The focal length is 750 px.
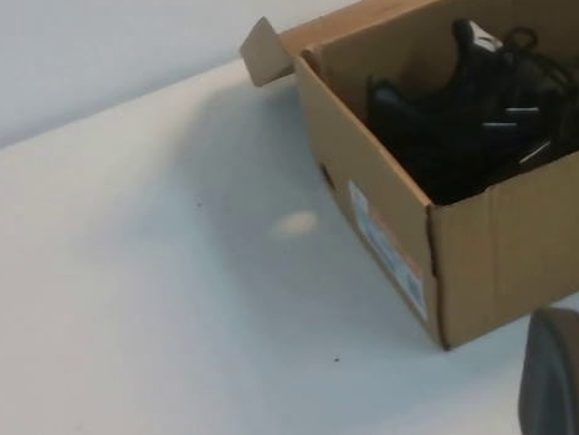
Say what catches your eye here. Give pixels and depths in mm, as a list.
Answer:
- small label (384, 245): 513 mm

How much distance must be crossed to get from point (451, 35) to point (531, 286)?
0.718 ft

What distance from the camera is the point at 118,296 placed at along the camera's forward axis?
0.595 metres

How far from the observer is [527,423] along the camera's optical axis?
0.368 ft

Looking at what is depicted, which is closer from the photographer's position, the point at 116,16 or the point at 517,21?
the point at 517,21

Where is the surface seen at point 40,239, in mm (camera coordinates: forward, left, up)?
(670, 219, -19)

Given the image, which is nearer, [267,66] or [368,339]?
[368,339]

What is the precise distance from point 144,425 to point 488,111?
0.322 meters

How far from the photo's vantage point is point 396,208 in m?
0.453

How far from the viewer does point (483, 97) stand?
544mm

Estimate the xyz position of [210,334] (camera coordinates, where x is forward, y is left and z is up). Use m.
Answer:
(0.544, 0.057, -0.085)

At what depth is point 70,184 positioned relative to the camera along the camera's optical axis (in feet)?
2.380

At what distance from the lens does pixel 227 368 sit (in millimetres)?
517

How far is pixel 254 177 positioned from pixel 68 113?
256mm

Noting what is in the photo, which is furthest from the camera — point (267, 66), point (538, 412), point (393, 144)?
point (267, 66)

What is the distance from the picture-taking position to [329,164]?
572 mm

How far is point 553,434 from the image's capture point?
9.6cm

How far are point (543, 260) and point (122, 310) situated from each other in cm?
31.1
